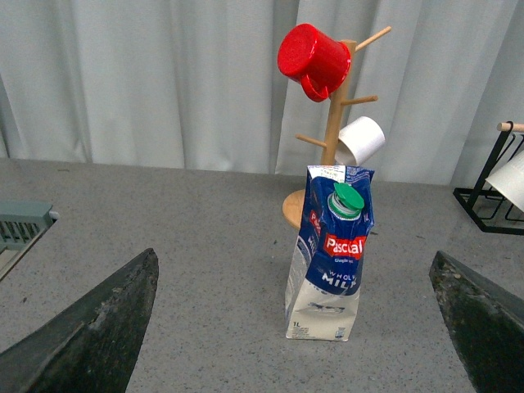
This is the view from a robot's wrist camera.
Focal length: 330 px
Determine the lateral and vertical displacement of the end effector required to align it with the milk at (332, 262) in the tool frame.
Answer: right: 5.3 centimetres / down: 12.6 centimetres
